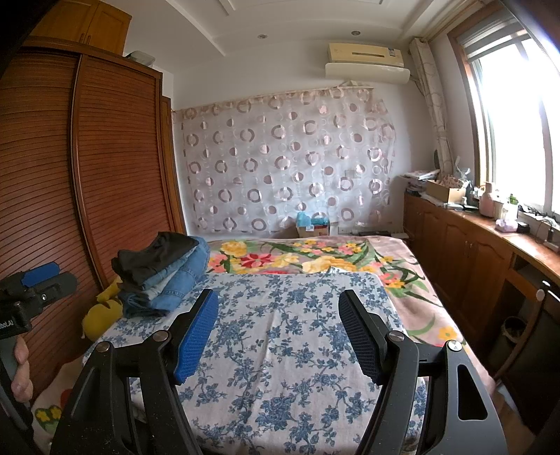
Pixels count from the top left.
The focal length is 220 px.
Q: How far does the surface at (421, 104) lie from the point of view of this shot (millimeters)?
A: 1614 millimeters.
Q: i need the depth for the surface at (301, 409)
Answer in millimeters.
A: 257 millimeters.
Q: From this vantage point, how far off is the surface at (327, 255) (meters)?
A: 1.349 meters.
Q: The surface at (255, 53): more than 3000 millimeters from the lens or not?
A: No.
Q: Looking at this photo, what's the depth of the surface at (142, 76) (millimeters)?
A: 891 millimeters.
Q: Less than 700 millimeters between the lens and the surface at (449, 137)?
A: No.
